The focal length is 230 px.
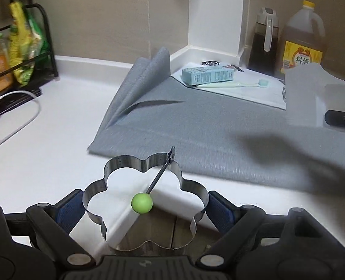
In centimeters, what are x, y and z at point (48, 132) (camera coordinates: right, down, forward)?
(-24.1, -1.5, 39.6)

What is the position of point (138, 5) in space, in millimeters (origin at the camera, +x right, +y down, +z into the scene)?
(-69, -303, 443)

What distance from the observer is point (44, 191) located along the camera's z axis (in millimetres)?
283

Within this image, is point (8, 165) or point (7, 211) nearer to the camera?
point (7, 211)

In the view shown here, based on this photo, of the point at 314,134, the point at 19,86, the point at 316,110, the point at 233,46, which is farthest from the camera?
the point at 233,46

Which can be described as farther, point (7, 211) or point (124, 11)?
point (124, 11)

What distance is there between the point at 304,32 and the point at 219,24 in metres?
0.260

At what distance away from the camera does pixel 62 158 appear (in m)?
0.340

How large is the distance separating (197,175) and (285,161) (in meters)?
0.145

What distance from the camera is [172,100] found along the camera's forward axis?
1.508ft

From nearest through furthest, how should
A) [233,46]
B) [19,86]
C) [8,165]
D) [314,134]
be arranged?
[8,165] < [314,134] < [19,86] < [233,46]

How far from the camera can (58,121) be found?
426 millimetres

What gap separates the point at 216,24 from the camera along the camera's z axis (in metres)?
0.603

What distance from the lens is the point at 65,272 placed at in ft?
0.176

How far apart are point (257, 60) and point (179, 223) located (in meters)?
0.540

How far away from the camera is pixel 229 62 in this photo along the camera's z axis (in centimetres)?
64.2

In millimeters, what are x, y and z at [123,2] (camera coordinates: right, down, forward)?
(-107, -321, 452)

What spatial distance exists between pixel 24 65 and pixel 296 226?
63.7cm

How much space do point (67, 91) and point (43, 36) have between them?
184mm

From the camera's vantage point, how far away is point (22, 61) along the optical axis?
1.549 feet

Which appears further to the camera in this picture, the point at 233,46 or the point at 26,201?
the point at 233,46

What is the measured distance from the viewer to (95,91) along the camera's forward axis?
53.0 cm

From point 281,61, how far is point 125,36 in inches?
17.98
